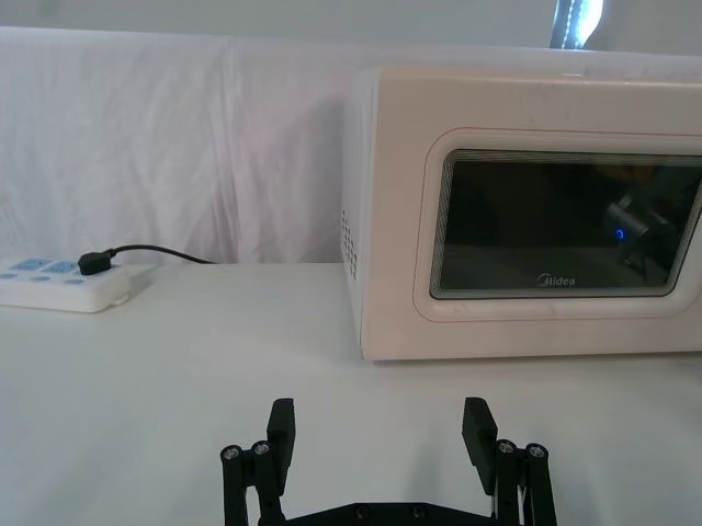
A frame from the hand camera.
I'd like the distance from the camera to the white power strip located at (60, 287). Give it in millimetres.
470 millimetres
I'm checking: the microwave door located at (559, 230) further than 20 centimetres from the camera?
Yes
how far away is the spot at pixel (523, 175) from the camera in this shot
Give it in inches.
13.3 inches
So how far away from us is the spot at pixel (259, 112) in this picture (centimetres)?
62.0 centimetres
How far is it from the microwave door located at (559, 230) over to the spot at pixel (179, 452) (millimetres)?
337 millimetres
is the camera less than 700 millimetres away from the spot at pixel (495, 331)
Yes
